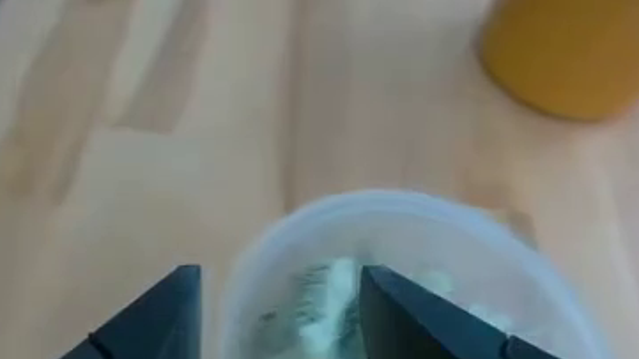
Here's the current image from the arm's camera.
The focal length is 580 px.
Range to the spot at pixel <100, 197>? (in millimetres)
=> I'd say 255 millimetres.
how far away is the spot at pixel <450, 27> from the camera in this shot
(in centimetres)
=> Roughly 36.9 centimetres from the viewpoint.
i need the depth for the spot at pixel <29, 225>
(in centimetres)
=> Roughly 24.0 centimetres from the viewpoint.
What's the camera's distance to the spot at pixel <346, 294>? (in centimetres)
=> Looks like 17.0 centimetres.
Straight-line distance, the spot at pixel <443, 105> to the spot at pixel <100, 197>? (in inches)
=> Best guess: 7.4 inches.
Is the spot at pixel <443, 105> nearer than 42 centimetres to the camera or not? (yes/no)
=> Yes.
